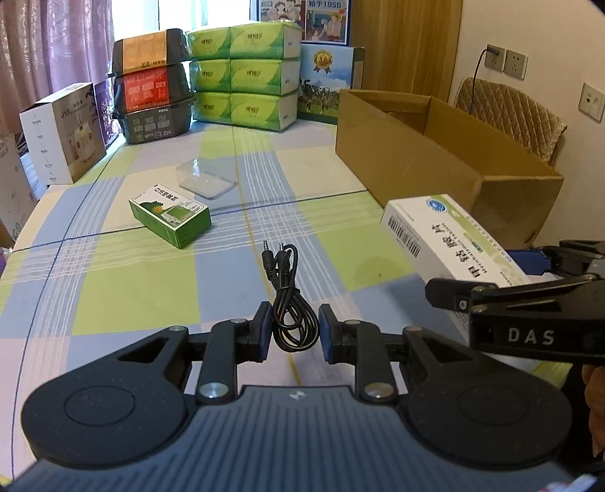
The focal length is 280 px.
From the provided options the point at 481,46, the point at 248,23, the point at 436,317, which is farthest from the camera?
the point at 481,46

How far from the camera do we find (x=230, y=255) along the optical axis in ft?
1.017

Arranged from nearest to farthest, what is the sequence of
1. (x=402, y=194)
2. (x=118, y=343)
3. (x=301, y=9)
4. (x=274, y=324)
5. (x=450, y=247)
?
(x=274, y=324)
(x=450, y=247)
(x=118, y=343)
(x=402, y=194)
(x=301, y=9)

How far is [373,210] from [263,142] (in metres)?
0.290

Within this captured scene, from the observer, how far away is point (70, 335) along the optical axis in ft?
0.679

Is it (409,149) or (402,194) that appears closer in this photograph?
(409,149)

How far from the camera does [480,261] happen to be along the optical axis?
16.0cm

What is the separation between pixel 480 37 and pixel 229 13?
55.52 inches

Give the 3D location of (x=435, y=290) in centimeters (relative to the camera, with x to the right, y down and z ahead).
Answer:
(8.2, 3.0, 15.3)

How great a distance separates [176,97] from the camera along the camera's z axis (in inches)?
20.63

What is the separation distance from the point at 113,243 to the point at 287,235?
232 millimetres

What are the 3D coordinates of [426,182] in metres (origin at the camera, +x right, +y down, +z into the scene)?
(0.140, -0.063, 0.281)

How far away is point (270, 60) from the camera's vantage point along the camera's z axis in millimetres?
494

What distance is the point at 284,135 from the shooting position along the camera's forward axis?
58.2cm

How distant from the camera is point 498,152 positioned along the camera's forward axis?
0.358 m

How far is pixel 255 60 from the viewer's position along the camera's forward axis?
0.505m

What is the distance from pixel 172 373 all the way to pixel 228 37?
0.646 meters

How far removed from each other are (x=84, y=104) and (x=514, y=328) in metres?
0.685

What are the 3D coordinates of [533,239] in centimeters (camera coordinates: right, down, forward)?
(35.0, -0.2, 31.2)

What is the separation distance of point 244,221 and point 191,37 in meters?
0.523

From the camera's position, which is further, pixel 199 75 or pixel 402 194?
pixel 199 75

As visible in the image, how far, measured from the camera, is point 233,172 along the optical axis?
0.452 metres
